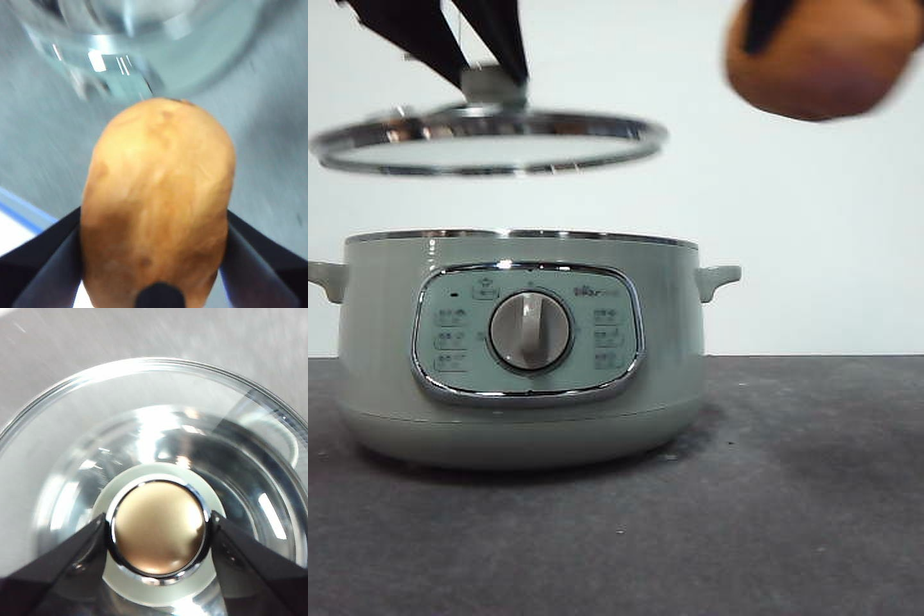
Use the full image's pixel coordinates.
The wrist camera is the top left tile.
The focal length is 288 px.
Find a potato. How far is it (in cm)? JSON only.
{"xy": [158, 205], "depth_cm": 8.4}
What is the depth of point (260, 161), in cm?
31.2
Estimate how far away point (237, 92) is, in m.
0.33
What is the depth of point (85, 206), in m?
0.10
